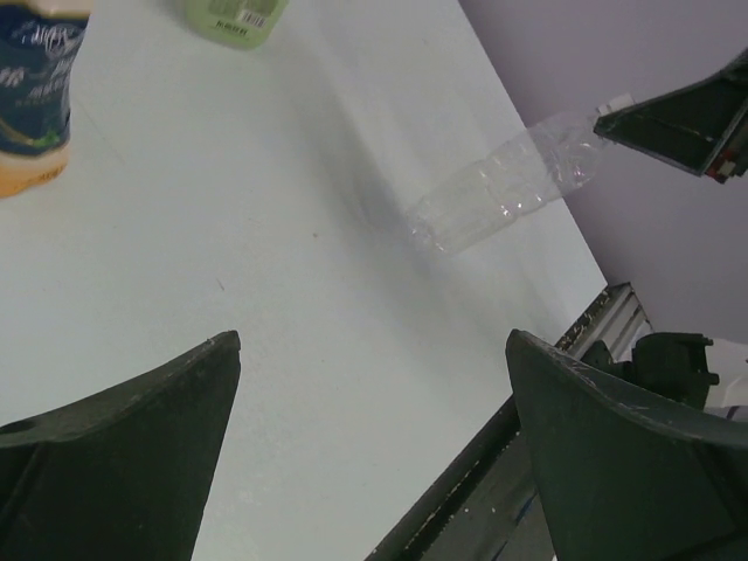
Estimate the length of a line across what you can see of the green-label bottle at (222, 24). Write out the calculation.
Real span ≈ 7.2 cm
Edges: (191, 24), (274, 24)
Apparent span = 274 − 191 = 83 px
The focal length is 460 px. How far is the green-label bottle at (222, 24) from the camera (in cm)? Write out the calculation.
Distance = focal length × real span / apparent span = 460 × 7.2 / 83 = 39.9 cm
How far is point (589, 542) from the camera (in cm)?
9.1
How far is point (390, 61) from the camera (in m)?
0.587
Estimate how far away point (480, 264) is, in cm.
56.5
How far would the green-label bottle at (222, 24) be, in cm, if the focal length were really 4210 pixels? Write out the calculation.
Distance = focal length × real span / apparent span = 4210 × 7.2 / 83 = 365.2 cm
